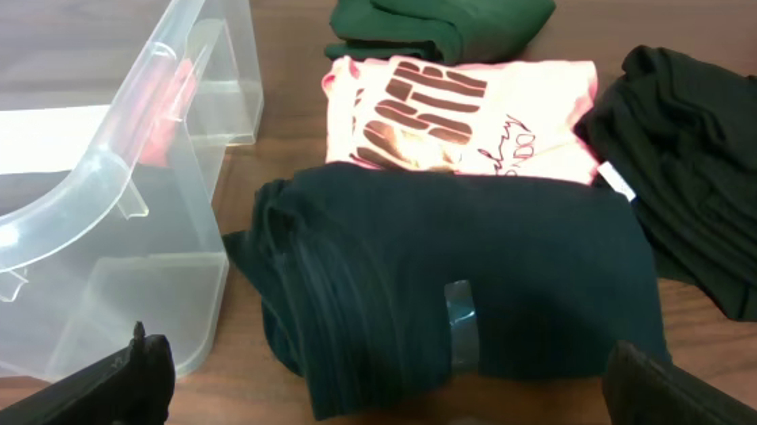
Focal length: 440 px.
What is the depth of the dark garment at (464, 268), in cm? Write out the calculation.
True size ≈ 18.6 cm
Endpoints: (263, 301), (644, 240)
Size in pixels = sqrt((644 - 263)^2 + (301 - 240)^2) = 386 px
Distance = focal length * true size / size in pixels = 440 * 18.6 / 386 = 21.2 cm
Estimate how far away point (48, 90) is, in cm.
36.7
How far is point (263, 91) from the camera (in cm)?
36.0
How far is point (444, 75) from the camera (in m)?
0.300
